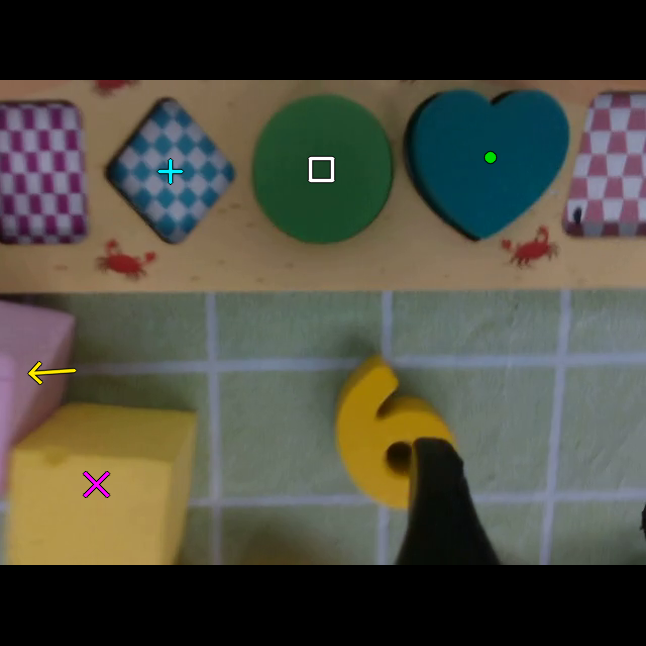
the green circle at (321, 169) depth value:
6 inches.
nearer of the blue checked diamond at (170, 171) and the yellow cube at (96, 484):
The yellow cube.
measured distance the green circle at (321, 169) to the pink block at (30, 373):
3 inches.
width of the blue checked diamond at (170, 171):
1 inch.
